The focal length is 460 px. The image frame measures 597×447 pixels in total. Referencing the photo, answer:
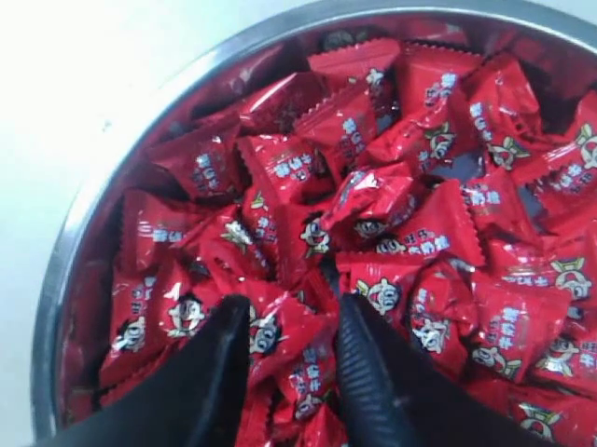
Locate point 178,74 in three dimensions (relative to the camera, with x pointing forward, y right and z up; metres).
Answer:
(0.153, -0.039, 0.043)

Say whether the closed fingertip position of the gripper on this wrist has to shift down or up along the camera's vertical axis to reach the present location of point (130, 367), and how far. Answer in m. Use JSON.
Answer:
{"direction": "down", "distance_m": 0.025}

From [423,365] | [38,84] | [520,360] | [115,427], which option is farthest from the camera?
[38,84]

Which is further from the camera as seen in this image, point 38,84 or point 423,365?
point 38,84

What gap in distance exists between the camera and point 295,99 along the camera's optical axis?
6.35 inches

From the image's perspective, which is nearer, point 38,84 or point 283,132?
point 283,132

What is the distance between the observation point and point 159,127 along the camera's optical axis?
0.497ft

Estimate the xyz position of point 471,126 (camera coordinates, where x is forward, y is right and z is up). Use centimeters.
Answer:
(16.0, 6.0, 2.7)

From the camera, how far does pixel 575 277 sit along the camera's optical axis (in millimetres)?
151

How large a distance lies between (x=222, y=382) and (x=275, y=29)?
113 millimetres

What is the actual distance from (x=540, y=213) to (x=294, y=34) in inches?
4.26

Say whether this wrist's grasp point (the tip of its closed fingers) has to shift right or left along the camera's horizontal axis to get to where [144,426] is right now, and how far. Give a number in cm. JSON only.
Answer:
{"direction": "left", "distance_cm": 2.0}

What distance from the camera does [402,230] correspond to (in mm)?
159

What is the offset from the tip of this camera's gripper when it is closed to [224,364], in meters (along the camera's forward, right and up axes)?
(-0.036, -0.013, 0.003)

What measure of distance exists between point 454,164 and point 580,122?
43 mm

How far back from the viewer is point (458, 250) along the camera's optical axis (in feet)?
0.512

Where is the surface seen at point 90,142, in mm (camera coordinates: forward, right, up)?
(191, -85, 25)

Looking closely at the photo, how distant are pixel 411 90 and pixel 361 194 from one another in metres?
0.041

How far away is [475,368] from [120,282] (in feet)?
0.408

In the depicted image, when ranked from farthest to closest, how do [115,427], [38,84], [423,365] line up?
1. [38,84]
2. [423,365]
3. [115,427]

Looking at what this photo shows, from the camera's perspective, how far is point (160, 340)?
160 millimetres

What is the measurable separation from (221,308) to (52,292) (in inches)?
2.89

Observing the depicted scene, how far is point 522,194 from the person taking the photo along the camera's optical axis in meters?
0.171

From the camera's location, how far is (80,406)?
0.497ft

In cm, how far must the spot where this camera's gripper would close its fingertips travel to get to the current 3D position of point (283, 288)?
2.8

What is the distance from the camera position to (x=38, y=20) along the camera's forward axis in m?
0.198

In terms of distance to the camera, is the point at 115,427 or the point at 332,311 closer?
the point at 115,427
